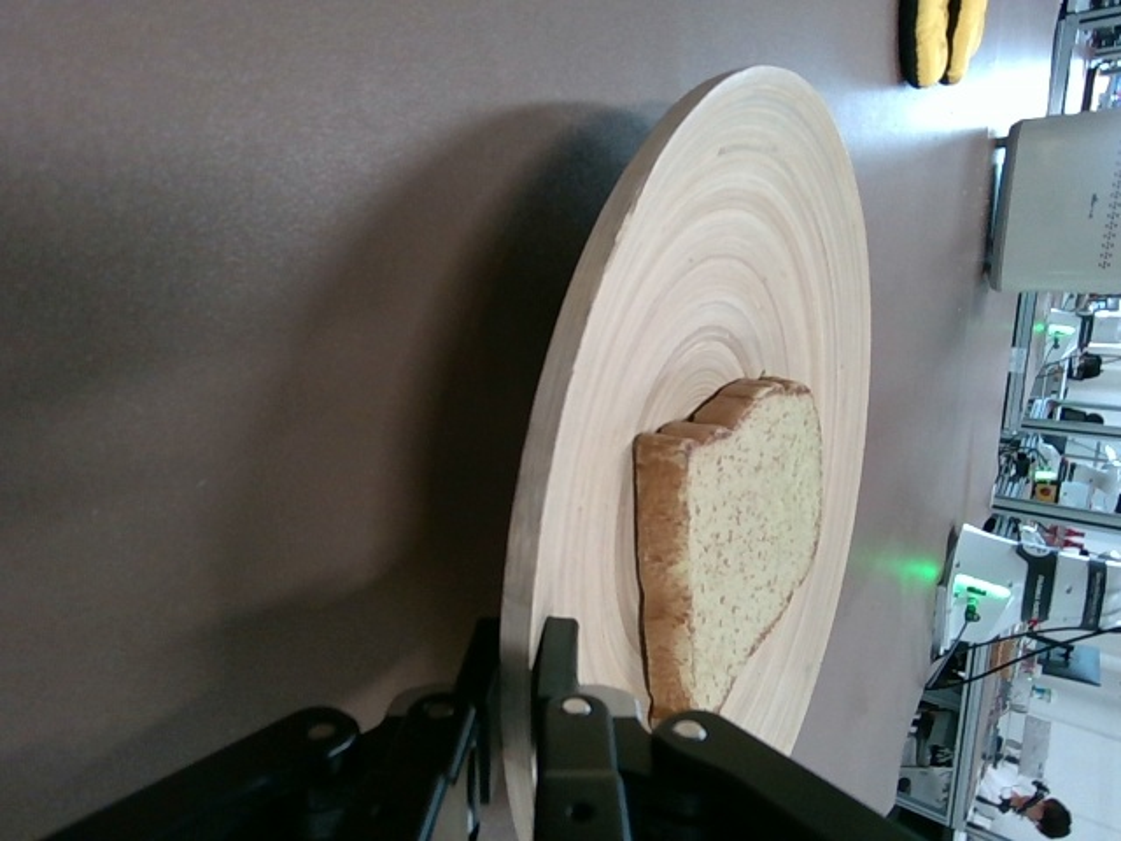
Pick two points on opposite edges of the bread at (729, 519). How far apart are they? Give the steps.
True size ≈ 11.4 cm
Endpoints: (726, 385), (733, 683)
Size in the image = √((733 − 726)² + (683 − 385)²) = 298 px
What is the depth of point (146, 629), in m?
0.125
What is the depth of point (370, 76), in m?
0.150
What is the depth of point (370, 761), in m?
0.112
